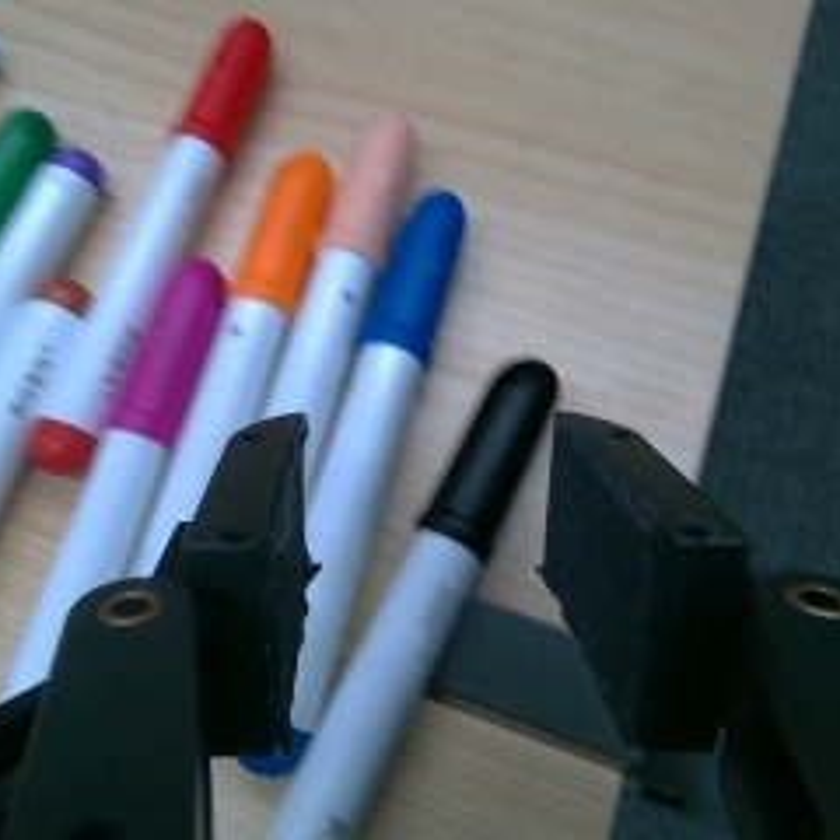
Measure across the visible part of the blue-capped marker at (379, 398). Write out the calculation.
Real size ≈ 13.9 cm
Opposite edges: (264, 775), (442, 192)
Apparent size = √((442 − 264)² + (775 − 192)²) = 610 px
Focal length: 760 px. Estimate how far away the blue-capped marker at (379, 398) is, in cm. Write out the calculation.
Depth = focal length × real size ÷ apparent size = 760 × 13.9 ÷ 610 = 17.3 cm
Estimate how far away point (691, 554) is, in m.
0.069
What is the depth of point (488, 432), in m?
0.170
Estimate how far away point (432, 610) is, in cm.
15.4
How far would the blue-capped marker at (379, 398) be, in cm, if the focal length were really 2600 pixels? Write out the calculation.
Depth = focal length × real size ÷ apparent size = 2600 × 13.9 ÷ 610 = 59.2 cm
